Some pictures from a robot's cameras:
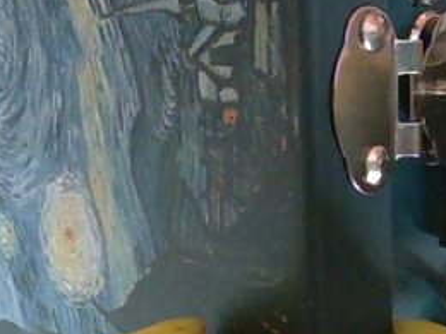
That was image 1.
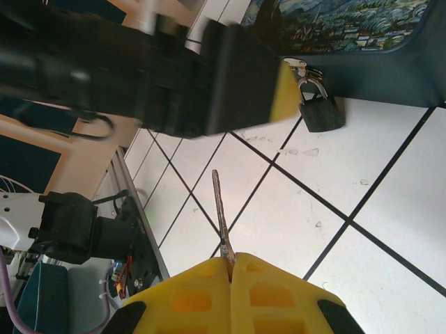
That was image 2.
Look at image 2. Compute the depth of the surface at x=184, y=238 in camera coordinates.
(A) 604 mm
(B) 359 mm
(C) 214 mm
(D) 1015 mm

B

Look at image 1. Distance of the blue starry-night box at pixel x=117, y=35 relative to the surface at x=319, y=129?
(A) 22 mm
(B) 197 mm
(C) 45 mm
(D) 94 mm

C

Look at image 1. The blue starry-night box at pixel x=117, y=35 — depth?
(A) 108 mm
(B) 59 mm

A

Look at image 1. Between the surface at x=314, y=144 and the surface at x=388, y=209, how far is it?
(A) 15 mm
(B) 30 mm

A

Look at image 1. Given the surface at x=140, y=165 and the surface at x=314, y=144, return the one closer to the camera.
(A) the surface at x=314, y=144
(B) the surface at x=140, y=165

A

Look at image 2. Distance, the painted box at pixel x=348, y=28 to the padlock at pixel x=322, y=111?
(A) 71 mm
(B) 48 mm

A

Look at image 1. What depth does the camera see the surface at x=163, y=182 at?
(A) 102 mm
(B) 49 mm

A

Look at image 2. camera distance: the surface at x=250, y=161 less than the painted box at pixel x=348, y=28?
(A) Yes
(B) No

B

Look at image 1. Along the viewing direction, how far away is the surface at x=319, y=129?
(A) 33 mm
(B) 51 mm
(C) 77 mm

C

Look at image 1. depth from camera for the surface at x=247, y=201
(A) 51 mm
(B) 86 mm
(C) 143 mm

B

